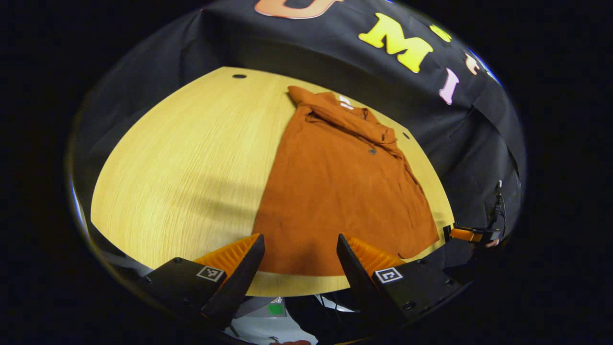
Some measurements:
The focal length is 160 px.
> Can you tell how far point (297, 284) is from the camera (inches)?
I'd estimate 5.6 in.
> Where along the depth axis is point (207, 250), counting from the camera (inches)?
The depth is 5.1 in.
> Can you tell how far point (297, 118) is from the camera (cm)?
About 32.4 cm from the camera.
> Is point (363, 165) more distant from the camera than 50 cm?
no
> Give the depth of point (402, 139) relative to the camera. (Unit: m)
Estimated at 0.605 m.
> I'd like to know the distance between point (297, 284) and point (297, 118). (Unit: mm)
I get 350 mm.
